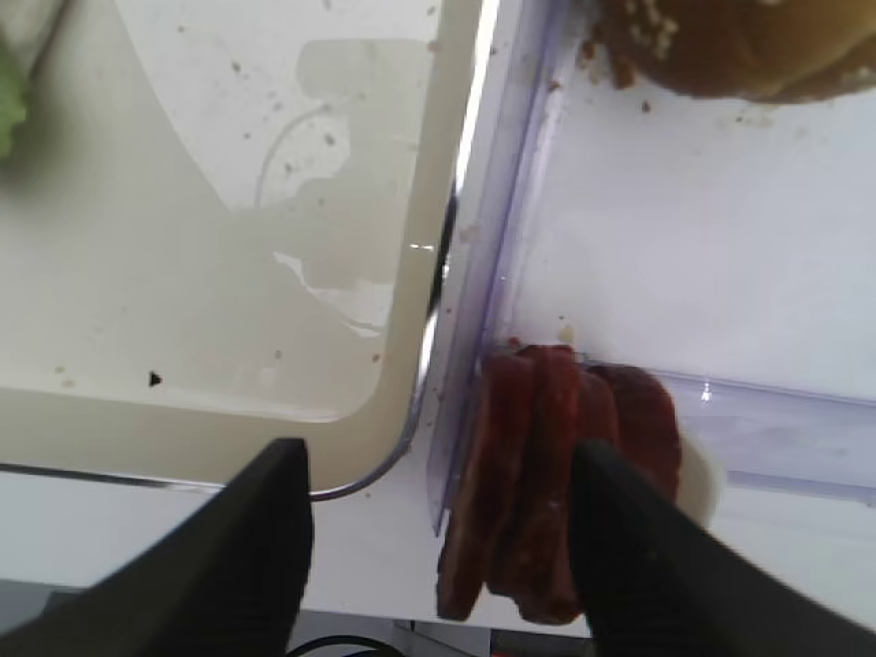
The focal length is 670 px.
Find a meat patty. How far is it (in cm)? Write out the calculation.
Location: (485, 498)
Edges: (456, 619), (517, 357)
Span in pixels = sqrt((517 - 456)^2 + (619 - 357)^2) = 269 px
Real span: about 5.9 cm
Distance from the camera = focal length * real span / span in pixels = 670 * 5.9 / 269 = 14.7 cm
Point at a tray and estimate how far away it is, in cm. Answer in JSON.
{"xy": [226, 181], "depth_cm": 17.7}
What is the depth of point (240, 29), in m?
0.17
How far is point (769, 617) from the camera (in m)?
0.07
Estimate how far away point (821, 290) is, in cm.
19.9
